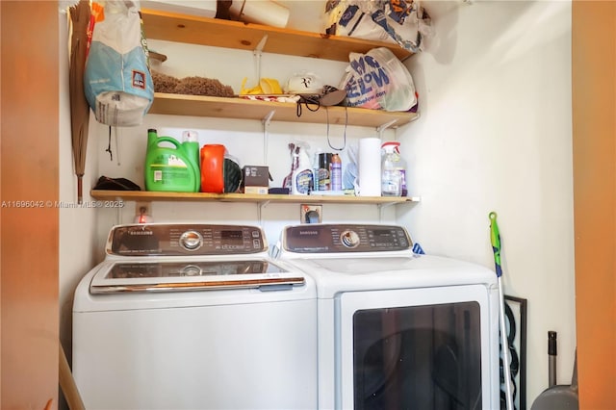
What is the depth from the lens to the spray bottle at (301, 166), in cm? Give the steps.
Opposite edges: (302, 145), (302, 195)
Real size across the line of sight ≈ 26.0 cm
Apparent size = 195 − 145 = 50 px
Focal length ≈ 370 px
Depth = focal length × real size ÷ apparent size = 370 × 26.0 ÷ 50 = 192.4 cm
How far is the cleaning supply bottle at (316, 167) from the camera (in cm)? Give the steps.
Opposite edges: (315, 148), (314, 191)
Real size across the line of sight ≈ 22.6 cm
Apparent size = √((315 − 314)² + (191 − 148)²) = 43 px
Depth = focal length × real size ÷ apparent size = 370 × 22.6 ÷ 43 = 194.5 cm
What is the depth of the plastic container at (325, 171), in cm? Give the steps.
Opposite edges: (325, 152), (324, 190)
Real size across the line of sight ≈ 20.0 cm
Apparent size = √((325 − 324)² + (190 − 152)²) = 38 px
Depth = focal length × real size ÷ apparent size = 370 × 20.0 ÷ 38 = 194.7 cm
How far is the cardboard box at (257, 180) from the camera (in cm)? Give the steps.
Opposite edges: (256, 165), (256, 194)
Real size across the line of sight ≈ 13.8 cm
Apparent size = 194 − 165 = 29 px
Depth = focal length × real size ÷ apparent size = 370 × 13.8 ÷ 29 = 176.1 cm
